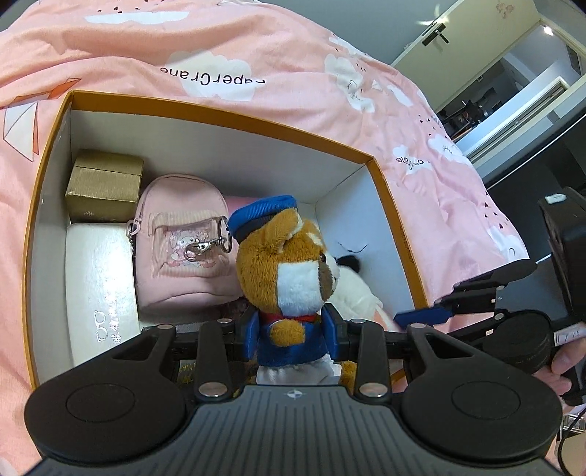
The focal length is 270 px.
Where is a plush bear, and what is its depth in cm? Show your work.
Location: (288, 271)
Edge pixels: (253, 305), (334, 290)
Apparent span = sqrt((334 - 253)**2 + (305 - 290)**2) = 82 px
Real span ~ 4.4 cm
Depth = focal length * real span / apparent span = 270 * 4.4 / 82 = 14.5 cm
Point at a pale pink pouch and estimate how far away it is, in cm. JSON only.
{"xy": [180, 209], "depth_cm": 21.3}
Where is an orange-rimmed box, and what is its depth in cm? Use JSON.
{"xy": [247, 156], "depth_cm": 24.0}
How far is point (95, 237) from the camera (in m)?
0.170
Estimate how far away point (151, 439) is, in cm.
3.8
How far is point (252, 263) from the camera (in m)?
0.137
